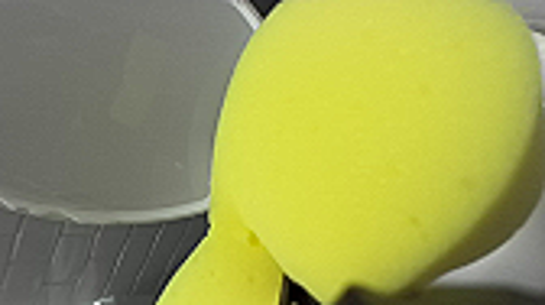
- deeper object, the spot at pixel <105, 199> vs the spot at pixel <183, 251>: The spot at pixel <183, 251>
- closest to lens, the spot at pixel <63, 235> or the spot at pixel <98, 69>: The spot at pixel <98, 69>
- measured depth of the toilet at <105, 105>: 362 millimeters
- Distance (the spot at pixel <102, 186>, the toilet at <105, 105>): 110 millimeters
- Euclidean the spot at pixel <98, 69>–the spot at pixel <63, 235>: 513 millimeters
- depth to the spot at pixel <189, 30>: 381 millimeters
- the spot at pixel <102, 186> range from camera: 384 millimeters
